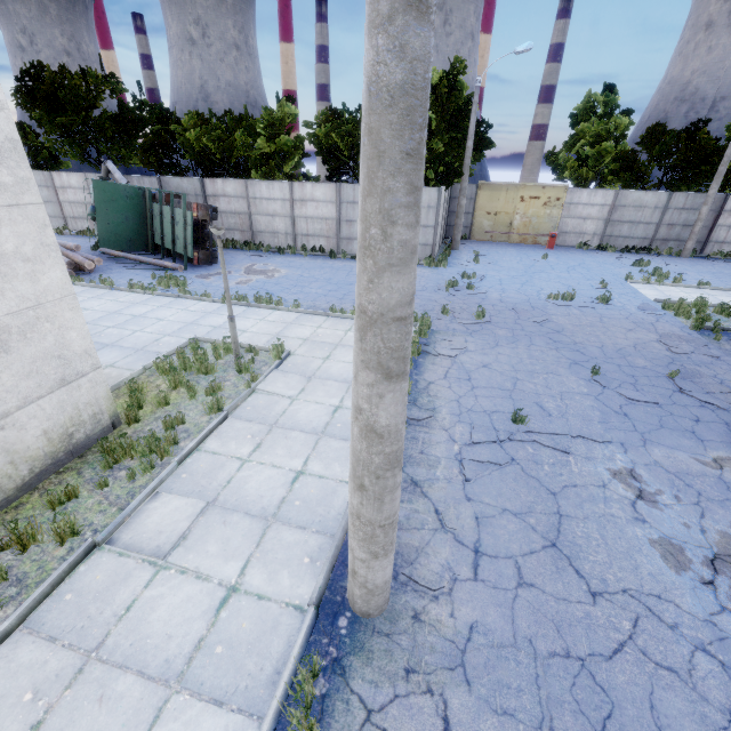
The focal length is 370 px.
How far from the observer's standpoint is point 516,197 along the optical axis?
83.1 ft

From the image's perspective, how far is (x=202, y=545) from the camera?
4863 millimetres

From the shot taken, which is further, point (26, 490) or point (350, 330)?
point (350, 330)

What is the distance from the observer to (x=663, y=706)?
11.6 ft

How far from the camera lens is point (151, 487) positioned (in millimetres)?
5586

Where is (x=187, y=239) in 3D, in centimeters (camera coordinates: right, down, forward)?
(-819, -582, 1684)

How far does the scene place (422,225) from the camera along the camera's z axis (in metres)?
19.7

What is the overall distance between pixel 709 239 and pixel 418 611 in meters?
31.1

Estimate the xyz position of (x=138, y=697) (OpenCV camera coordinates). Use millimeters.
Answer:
(-2172, 3179, 3502)

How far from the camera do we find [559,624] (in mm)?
4172

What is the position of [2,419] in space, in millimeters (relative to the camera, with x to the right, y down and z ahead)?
(-5100, 763, 5141)

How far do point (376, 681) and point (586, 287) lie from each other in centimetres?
1779

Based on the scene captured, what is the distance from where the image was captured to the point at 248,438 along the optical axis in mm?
6863

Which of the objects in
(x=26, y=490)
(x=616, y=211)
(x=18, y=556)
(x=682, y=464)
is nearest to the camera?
(x=18, y=556)

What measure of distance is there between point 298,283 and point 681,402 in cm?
1340

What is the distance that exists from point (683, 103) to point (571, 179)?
68836mm

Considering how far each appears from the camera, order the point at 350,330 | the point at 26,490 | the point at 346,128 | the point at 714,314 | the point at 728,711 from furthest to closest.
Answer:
the point at 346,128
the point at 714,314
the point at 350,330
the point at 26,490
the point at 728,711

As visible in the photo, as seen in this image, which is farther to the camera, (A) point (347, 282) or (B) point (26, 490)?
(A) point (347, 282)

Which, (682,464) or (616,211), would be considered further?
(616,211)

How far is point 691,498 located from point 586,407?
2.55m

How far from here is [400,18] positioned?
1778mm

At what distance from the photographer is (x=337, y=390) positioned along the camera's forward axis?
8.42 meters

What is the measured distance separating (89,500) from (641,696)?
23.7 feet
